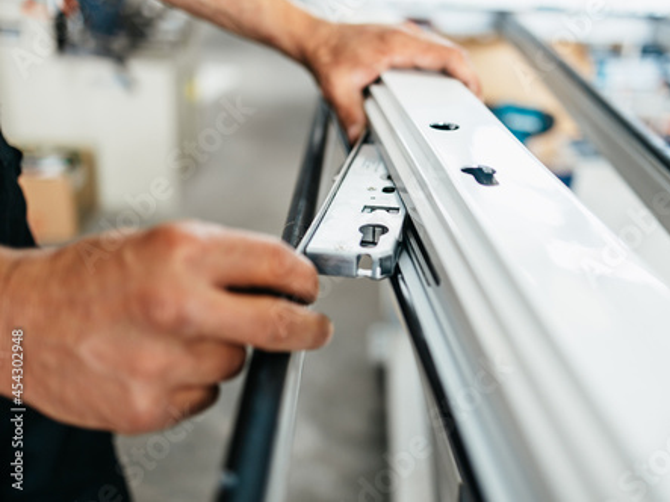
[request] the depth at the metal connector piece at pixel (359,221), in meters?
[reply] about 0.58m
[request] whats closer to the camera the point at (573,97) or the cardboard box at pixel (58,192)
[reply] the point at (573,97)
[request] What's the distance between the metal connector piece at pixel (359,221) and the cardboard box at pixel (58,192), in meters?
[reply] about 1.47m
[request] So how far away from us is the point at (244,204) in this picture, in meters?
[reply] about 2.29m
